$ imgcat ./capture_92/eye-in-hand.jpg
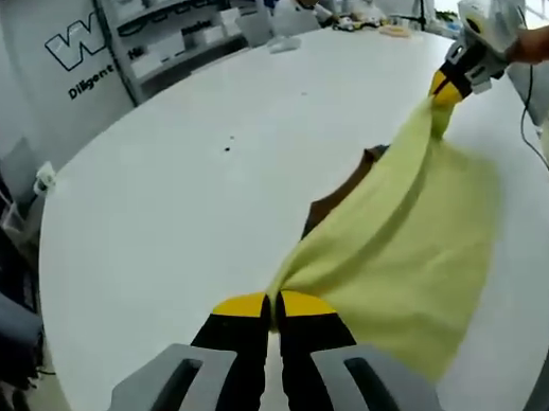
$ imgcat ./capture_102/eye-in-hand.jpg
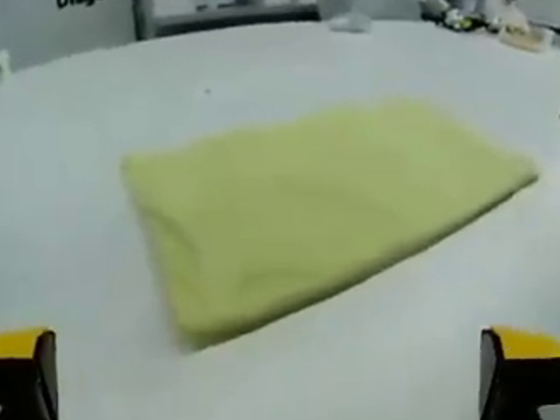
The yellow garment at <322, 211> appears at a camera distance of 27.2 centimetres.
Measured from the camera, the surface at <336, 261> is 22.9 centimetres away.
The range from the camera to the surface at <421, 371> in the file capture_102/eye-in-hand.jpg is 16.3 centimetres.
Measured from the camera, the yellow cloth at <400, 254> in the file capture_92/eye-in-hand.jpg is 18.1 centimetres away.
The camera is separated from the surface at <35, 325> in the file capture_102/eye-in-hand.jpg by 17.7 centimetres.
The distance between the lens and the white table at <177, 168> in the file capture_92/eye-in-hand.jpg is 35.9 centimetres.
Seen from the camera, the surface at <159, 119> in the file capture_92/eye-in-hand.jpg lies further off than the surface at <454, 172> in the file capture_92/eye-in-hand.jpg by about 29.5 centimetres.
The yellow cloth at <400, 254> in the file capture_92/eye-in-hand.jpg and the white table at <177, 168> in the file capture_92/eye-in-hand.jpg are 35.0 centimetres apart.
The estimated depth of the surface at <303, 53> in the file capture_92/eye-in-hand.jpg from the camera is 69.6 centimetres.
